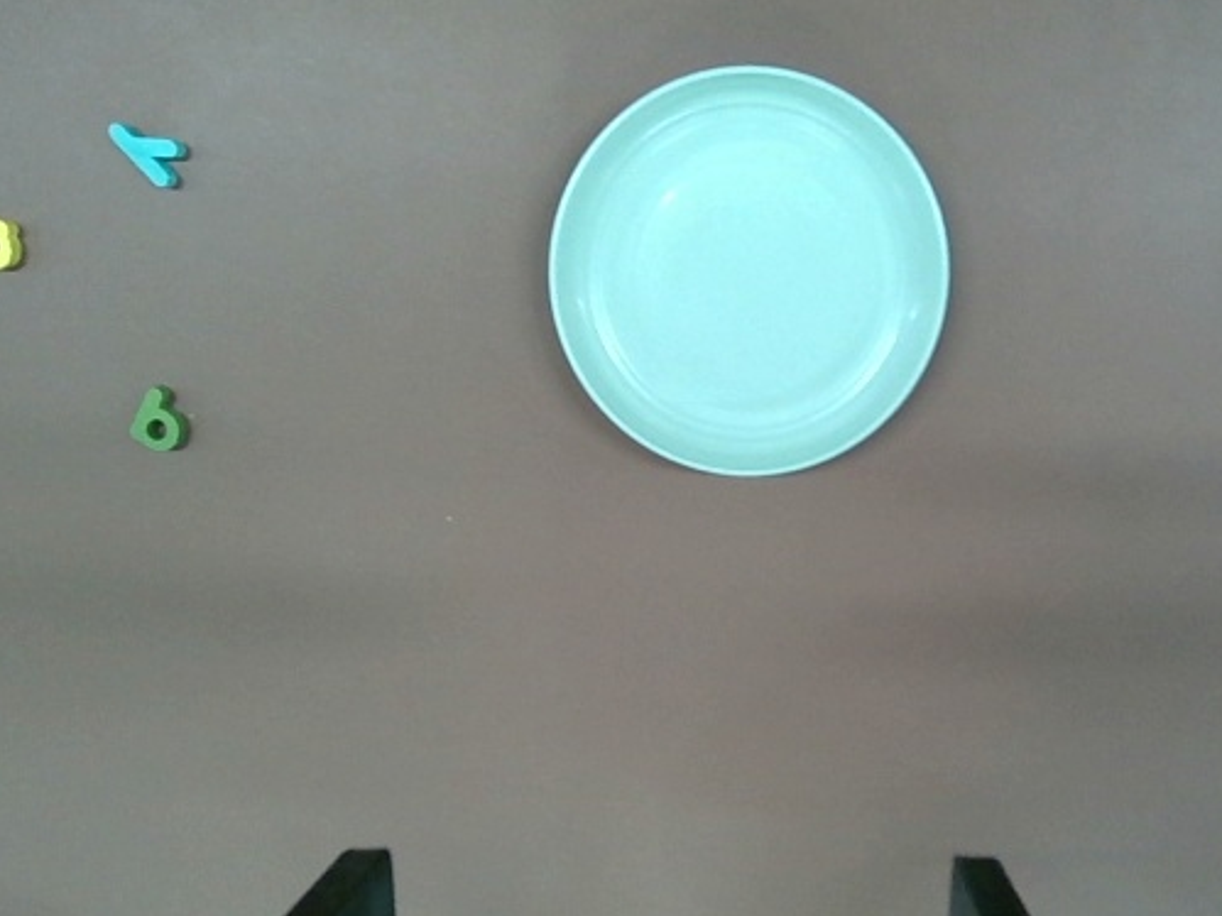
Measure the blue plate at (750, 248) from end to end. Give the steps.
Real size ≈ 19.8 cm
Edge pixels: (749, 67), (749, 473)
Apparent size = 473 - 67 = 406 px
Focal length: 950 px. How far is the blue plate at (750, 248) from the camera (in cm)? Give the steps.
Distance = focal length * real size / apparent size = 950 * 19.8 / 406 = 46.3 cm
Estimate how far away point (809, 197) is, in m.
0.48
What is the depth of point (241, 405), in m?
0.51
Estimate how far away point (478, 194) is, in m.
0.48
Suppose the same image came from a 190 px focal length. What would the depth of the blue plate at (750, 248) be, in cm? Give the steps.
Distance = focal length * real size / apparent size = 190 * 19.8 / 406 = 9.3 cm
